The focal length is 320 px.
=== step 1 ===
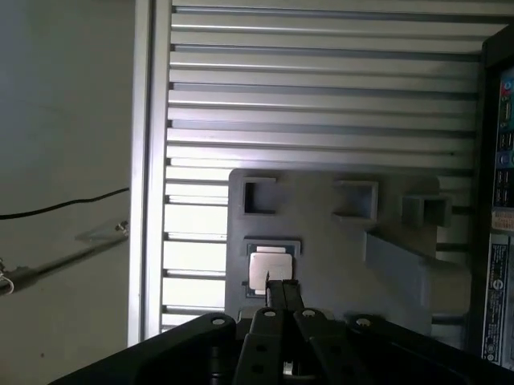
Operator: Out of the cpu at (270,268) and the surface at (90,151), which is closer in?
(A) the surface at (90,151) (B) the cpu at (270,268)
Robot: (B)
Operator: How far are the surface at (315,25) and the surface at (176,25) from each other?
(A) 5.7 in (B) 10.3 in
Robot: (A)
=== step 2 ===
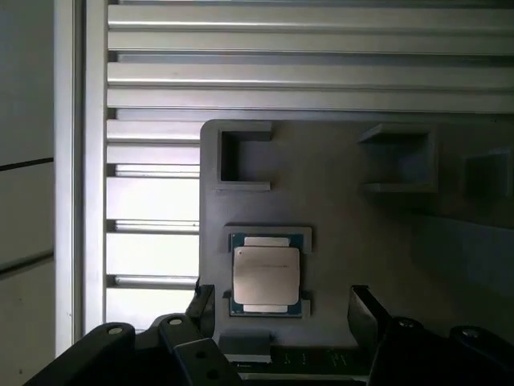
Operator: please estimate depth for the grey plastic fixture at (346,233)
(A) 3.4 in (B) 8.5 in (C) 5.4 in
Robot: (B)
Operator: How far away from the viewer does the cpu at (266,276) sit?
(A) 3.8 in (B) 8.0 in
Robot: (B)
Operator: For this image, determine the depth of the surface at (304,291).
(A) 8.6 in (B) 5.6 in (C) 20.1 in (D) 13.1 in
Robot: (A)
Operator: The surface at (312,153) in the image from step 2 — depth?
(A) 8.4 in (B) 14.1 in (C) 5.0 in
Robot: (A)
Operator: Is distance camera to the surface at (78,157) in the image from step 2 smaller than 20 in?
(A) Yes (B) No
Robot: (A)
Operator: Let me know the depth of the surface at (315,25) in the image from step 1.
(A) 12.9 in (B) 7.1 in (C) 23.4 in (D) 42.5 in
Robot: (A)
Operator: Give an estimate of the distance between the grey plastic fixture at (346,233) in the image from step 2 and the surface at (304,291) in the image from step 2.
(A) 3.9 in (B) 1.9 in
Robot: (B)
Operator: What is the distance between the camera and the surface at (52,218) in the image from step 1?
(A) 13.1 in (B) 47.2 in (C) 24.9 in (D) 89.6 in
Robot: (B)
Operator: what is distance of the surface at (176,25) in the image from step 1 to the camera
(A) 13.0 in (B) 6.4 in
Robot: (A)
